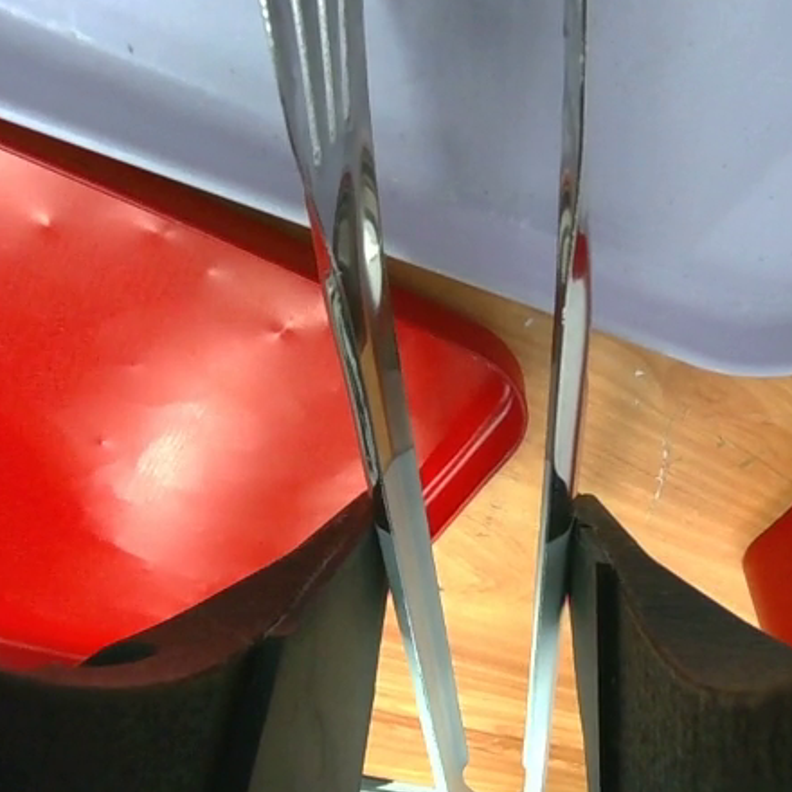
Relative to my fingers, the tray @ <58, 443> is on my left.
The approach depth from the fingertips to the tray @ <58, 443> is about 2.5 cm.
